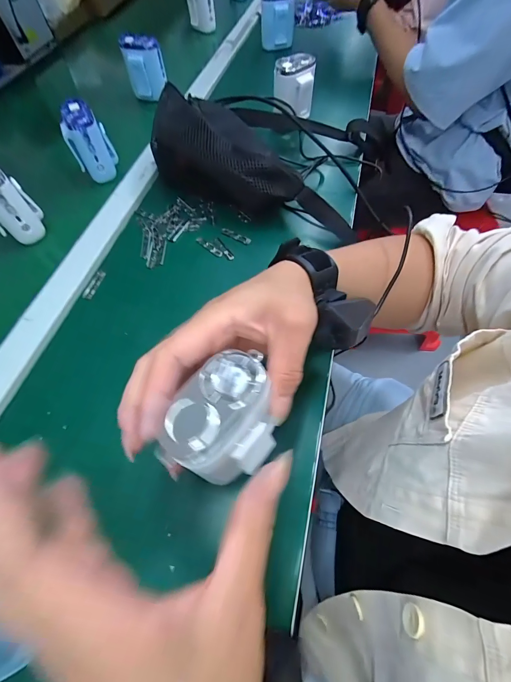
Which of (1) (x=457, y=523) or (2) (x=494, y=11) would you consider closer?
(1) (x=457, y=523)

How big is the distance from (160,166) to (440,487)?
0.478 meters

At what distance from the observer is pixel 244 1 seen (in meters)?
0.858

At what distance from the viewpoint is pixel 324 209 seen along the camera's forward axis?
38.6 centimetres

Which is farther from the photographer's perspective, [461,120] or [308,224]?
[461,120]

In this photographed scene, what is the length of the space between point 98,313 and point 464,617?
0.389 meters

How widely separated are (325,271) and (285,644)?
0.764ft

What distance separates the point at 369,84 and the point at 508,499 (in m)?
0.730

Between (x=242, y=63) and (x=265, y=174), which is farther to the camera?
(x=242, y=63)

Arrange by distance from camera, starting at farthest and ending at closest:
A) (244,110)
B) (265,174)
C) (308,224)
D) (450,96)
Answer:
(450,96)
(244,110)
(308,224)
(265,174)

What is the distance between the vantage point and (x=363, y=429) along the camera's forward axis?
0.403 meters

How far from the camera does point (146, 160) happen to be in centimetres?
46.4

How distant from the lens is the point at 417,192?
69.0cm

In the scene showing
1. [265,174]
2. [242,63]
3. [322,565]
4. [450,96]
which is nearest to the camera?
[322,565]

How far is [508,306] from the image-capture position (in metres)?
0.218

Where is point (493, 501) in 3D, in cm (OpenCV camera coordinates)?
(13.0, 8.8, 16.9)

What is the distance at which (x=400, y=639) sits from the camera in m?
0.179

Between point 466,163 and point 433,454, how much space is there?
2.362 feet

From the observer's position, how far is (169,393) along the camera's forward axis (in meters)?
0.167

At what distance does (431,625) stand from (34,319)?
0.428m

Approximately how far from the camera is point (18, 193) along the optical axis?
381 millimetres

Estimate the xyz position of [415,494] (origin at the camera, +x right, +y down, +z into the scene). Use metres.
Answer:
(0.102, 0.098, 0.198)

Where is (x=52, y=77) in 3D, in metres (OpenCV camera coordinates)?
(-0.474, -0.615, 0.724)
